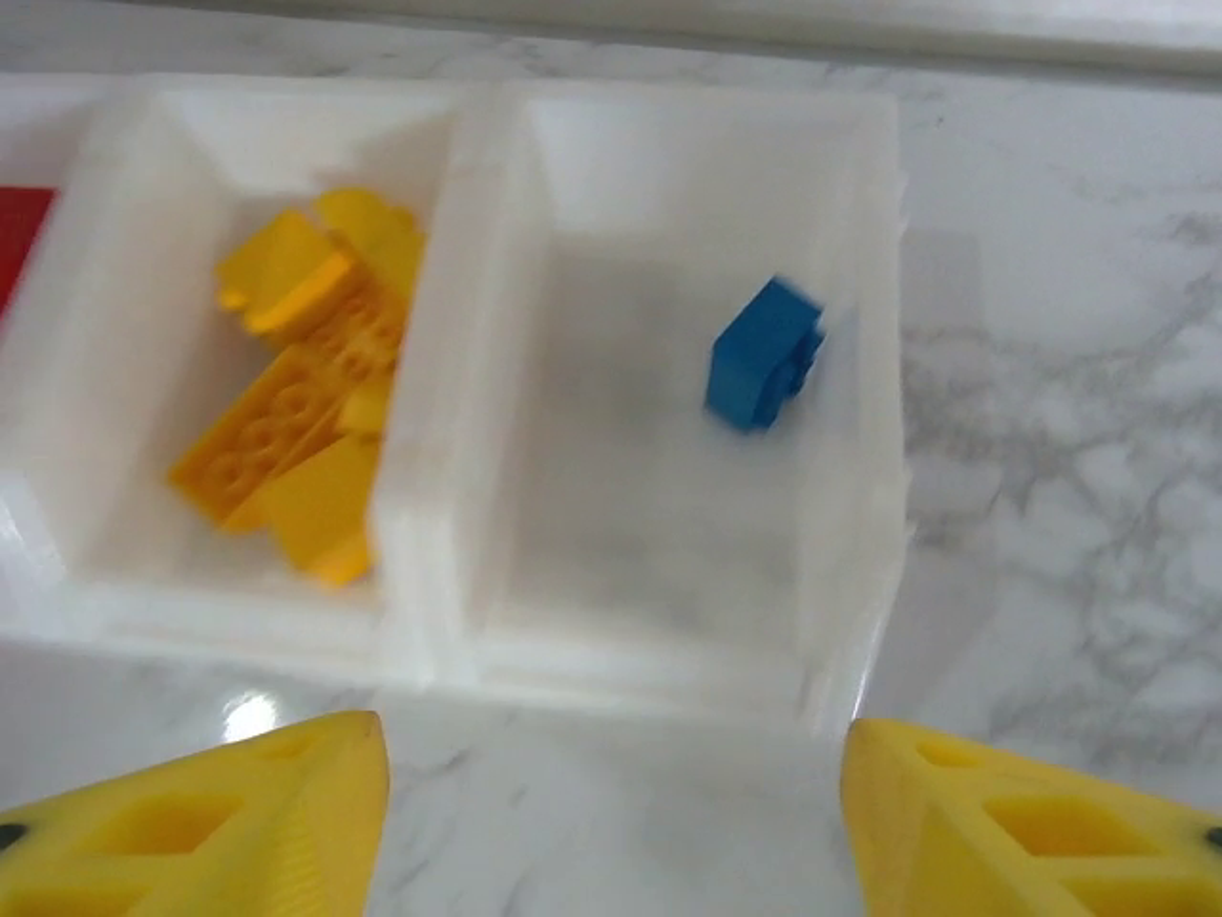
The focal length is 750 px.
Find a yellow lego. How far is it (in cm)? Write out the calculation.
Location: (316, 501)
Opposite edges: (307, 461), (369, 566)
Apparent size = √((369 − 307)² + (566 − 461)²) = 122 px
Actual size ≈ 4.0 cm
Distance = focal length × actual size ÷ apparent size = 750 × 4.0 ÷ 122 = 24.6 cm
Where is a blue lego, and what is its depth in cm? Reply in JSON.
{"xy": [766, 352], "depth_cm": 23.1}
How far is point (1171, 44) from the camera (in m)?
0.316
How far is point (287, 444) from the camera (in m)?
0.260
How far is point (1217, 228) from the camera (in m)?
0.285
